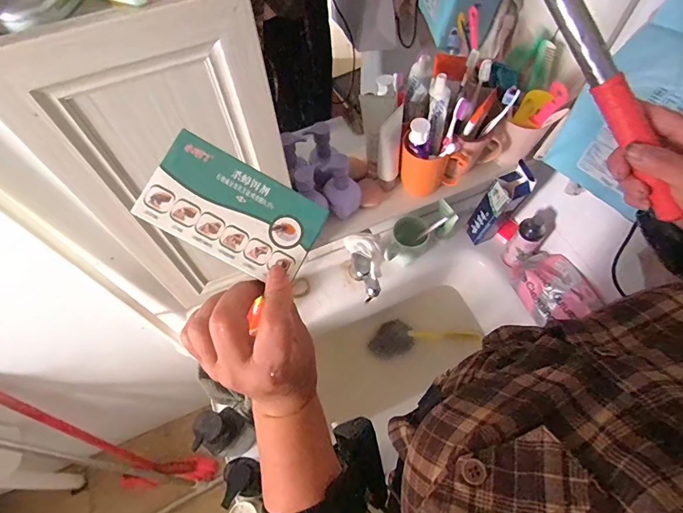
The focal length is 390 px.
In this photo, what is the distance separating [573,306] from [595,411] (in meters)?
0.660

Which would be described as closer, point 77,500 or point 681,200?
point 681,200

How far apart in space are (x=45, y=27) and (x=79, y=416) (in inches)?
47.34

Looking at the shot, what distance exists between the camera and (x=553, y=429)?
0.702 feet

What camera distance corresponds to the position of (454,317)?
0.981 metres

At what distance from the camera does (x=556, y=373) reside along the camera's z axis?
0.242 m

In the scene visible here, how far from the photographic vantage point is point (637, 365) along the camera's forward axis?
0.733 feet

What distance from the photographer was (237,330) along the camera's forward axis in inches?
9.04

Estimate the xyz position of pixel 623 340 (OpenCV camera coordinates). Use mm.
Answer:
(179, 54, 248)

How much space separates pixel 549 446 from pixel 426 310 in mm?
788

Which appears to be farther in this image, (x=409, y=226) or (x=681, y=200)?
(x=409, y=226)

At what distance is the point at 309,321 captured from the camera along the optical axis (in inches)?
36.69

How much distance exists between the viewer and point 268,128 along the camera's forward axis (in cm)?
42.5

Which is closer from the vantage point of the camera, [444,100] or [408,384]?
[444,100]

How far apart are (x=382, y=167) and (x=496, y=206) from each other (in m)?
0.269

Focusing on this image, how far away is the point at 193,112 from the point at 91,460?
3.884ft

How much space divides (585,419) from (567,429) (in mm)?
12

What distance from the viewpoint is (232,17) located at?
0.323 metres

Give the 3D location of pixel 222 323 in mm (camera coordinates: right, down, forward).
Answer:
(-68, 38, 224)

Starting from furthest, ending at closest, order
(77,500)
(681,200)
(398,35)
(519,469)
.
(77,500)
(398,35)
(681,200)
(519,469)

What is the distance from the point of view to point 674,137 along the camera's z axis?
0.320 metres

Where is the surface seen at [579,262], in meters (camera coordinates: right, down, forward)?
(0.498, 0.012, 0.817)

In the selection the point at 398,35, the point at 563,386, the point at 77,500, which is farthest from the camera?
the point at 77,500
